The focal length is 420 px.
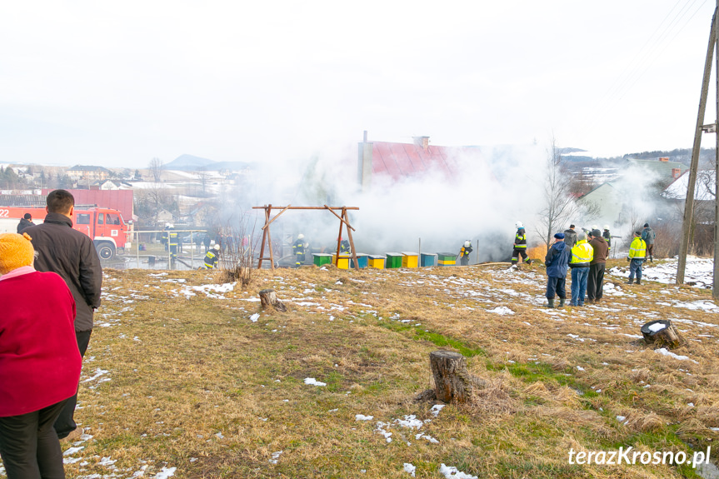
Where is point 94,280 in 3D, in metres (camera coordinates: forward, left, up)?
(3.53, 2.23, -0.34)

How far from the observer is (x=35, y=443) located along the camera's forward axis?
7.48 ft

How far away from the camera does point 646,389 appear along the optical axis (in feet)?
14.5

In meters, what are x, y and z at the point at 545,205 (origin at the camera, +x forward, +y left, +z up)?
(24.84, -11.00, 2.02)

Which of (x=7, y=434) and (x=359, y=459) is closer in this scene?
(x=7, y=434)

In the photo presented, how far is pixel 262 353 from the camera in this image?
5.85 meters

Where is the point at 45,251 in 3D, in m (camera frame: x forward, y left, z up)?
(3.31, 2.48, -0.09)

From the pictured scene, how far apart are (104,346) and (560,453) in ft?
18.8

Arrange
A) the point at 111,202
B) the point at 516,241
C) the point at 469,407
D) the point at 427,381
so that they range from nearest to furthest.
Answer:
the point at 469,407 → the point at 427,381 → the point at 516,241 → the point at 111,202

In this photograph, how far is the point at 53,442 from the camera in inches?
93.9

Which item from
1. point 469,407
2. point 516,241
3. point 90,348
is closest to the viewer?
point 469,407

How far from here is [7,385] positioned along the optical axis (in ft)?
7.00

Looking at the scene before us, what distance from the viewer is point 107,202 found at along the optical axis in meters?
41.6

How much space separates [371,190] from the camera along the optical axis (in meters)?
26.2

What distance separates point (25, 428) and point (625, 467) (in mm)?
3751

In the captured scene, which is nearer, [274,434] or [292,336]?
[274,434]

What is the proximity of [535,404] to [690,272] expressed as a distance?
17.1 m

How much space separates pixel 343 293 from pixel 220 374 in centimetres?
570

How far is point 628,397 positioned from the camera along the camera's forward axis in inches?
167

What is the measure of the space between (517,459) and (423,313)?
5113 mm

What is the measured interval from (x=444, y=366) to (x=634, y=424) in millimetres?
1670

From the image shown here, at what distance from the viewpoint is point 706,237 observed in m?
25.5
